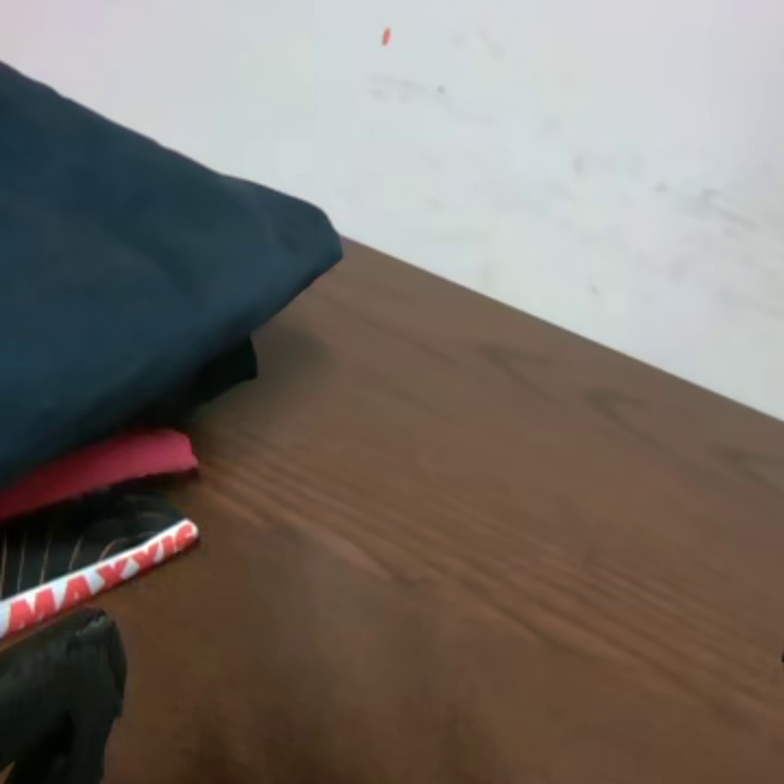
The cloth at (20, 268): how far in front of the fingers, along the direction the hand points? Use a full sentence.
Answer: The approach-axis offset between the TCP and the cloth at (20, 268) is 6.6 inches.
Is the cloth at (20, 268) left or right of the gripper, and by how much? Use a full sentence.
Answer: The left/right displacement of the cloth at (20, 268) relative to the tool tip is 6.0 inches left.
